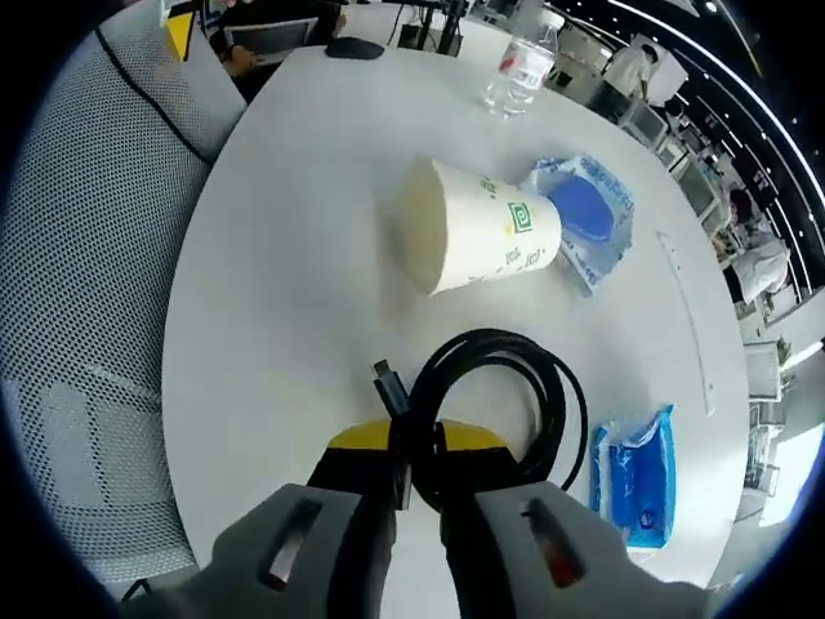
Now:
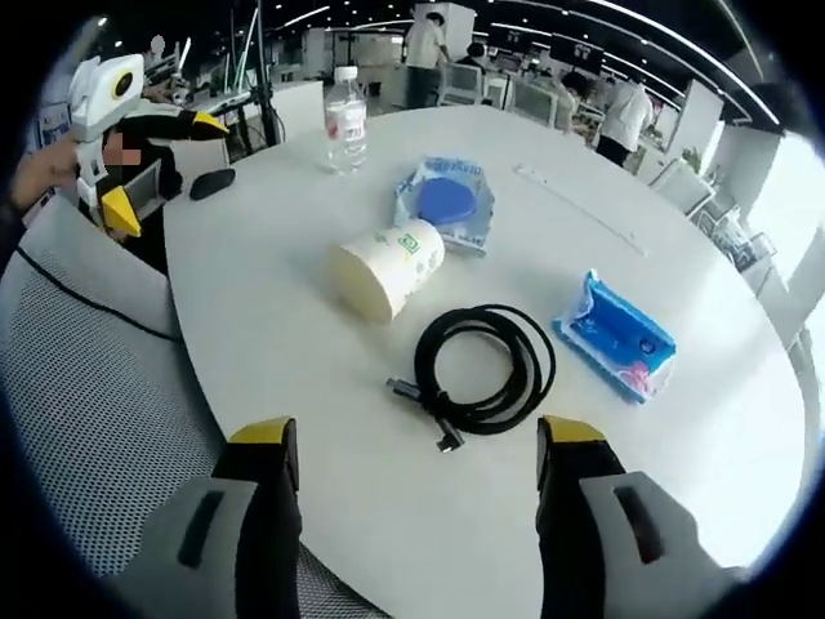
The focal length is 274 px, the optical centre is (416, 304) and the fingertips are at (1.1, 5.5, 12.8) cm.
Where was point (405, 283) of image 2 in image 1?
[482, 261]
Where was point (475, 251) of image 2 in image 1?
[583, 285]
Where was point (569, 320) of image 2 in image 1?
[613, 438]
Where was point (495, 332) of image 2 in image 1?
[543, 396]
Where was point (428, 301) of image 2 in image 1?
[494, 302]
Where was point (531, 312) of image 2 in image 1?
[588, 401]
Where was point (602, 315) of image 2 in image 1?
[644, 458]
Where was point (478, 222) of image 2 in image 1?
[604, 255]
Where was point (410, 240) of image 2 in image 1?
[524, 214]
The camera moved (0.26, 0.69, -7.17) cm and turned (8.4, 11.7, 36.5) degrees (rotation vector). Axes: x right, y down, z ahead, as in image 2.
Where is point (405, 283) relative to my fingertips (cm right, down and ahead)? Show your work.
Match in image 1: (482, 261)
Lens distortion: small
With the camera's turn undone = (482, 261) rotated by (-8.4, -11.7, -36.5) degrees = (403, 287)
Shift in y = 287 - 283 = 4 px, too small to triangulate
Estimated depth ≈ 20.7 cm
Right of the camera = (x - centre x) * depth / focal length = (405 - 416) * 20.7 / 274 = -0.8 cm
Down from the camera = (y - centre y) * depth / focal length = (283 - 304) * 20.7 / 274 = -1.6 cm
Offset = (right, down, depth) - fingertips = (-0.8, -1.6, 20.7) - (1.1, 5.5, 12.8) = (-1.9, -7.1, 7.9) cm
Between the fingers? no
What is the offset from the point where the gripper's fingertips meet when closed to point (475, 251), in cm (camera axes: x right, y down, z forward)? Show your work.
Match in image 1: (583, 285)
Lens distortion: too large to triangulate
Estimated depth ≈ 27.5 cm
Right of the camera ≈ 6.1 cm
Down from the camera ≈ -5.5 cm
Offset = (right, down, depth) - fingertips = (6.1, -5.5, 27.5) - (1.1, 5.5, 12.8) = (5.0, -11.0, 14.7) cm
Between the fingers? no
